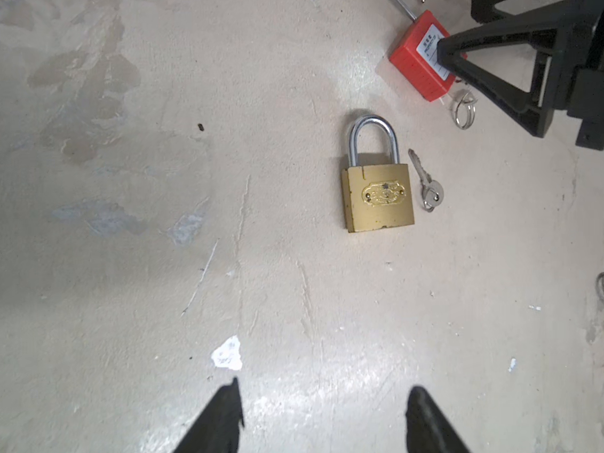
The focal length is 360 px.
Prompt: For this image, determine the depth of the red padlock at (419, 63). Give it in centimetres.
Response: 23.8

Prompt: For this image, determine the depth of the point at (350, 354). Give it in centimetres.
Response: 23.5

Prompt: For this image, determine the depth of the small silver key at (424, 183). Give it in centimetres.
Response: 26.0

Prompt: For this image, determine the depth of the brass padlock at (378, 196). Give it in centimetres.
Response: 22.7

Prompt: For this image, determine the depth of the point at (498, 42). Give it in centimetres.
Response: 19.0

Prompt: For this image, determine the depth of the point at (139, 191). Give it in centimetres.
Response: 19.5

